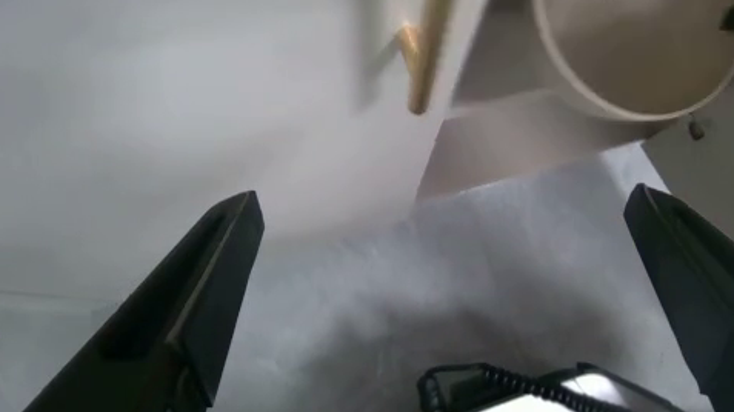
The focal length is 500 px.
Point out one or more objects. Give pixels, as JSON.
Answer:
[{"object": "bowl", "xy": [634, 29]}]

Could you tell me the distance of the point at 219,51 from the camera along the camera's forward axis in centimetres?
20.2

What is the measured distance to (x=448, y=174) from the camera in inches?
27.45

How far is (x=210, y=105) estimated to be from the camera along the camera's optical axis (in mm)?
241

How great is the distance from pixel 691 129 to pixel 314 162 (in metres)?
0.532

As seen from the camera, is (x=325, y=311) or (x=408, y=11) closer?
(x=408, y=11)

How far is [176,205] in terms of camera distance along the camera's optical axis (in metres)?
0.361

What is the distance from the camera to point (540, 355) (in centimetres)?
77.8

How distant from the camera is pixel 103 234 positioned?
381 millimetres

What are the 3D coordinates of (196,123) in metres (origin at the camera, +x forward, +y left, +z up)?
(0.254, 0.083, 0.040)

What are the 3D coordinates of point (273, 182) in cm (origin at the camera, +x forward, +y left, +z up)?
(37.8, 6.8, 1.8)

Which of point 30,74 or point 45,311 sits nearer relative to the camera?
point 30,74

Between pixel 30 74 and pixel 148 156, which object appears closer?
pixel 30 74

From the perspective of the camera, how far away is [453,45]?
25.5cm

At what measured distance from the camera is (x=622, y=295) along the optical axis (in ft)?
2.603

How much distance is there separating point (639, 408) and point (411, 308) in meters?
0.357

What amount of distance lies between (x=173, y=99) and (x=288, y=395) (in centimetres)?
64.3

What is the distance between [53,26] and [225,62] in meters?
0.060
